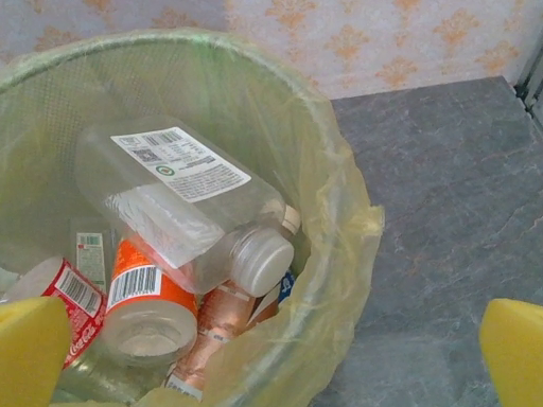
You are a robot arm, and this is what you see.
For a robot that picked up the red label at (84, 300), which way would it carry it to reach the bin at (1, 138), left or right in the frame? Answer: left
In the image, to move the bin at (1, 138) to the red label at (84, 300), is the direction down or up? Answer: down
